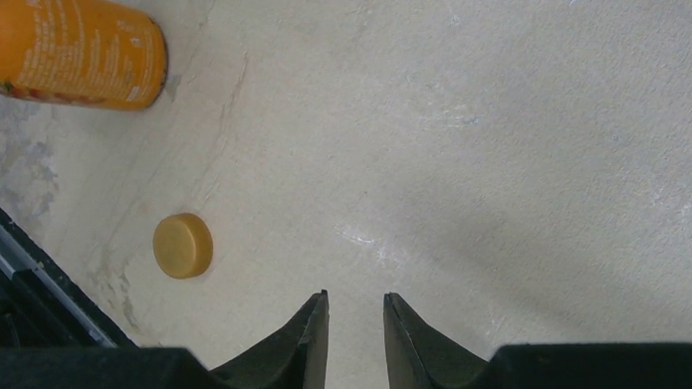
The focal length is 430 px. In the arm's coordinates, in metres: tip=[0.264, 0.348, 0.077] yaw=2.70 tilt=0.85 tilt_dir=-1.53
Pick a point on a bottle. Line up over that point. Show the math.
Bottle: at (54, 46)
Going straight down, the gripper lands at: (420, 275)
Error right in the image ≈ -0.158 m
Error up in the image ≈ 0.111 m
Image right, in the arm's axes = (cos(yaw), sin(yaw)) = (cos(2.70), sin(2.70)) = (-0.904, 0.427)
Image up, in the arm's axes = (-sin(yaw), cos(yaw)) = (-0.427, -0.904)
Move = error right × image right + error up × image up = -0.158 × (-0.904, 0.427) + 0.111 × (-0.427, -0.904) = (0.095, -0.168) m
Goal = tip + move = (0.264, 0.348) + (0.095, -0.168) = (0.359, 0.180) m
Distance to move = √(0.095² + (-0.168)²) = 0.193 m
Lined up already (within 0.02 m)? 0.193 ≥ 0.02, so no
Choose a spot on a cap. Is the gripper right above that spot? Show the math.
Cap: at (182, 242)
Going straight down, the gripper lands at: (420, 275)
Error right in the image ≈ -0.145 m
Error up in the image ≈ 0.010 m
Image right, in the arm's axes = (cos(yaw), sin(yaw)) = (cos(2.70), sin(2.70)) = (-0.904, 0.427)
Image up, in the arm's axes = (-sin(yaw), cos(yaw)) = (-0.427, -0.904)
Move = error right × image right + error up × image up = -0.145 × (-0.904, 0.427) + 0.010 × (-0.427, -0.904) = (0.127, -0.071) m
Goal = tip + move = (0.264, 0.348) + (0.127, -0.071) = (0.391, 0.277) m
Distance to move = √(0.127² + (-0.071)²) = 0.145 m
Lined up (within 0.02 m)? 0.145 ≥ 0.02, so no
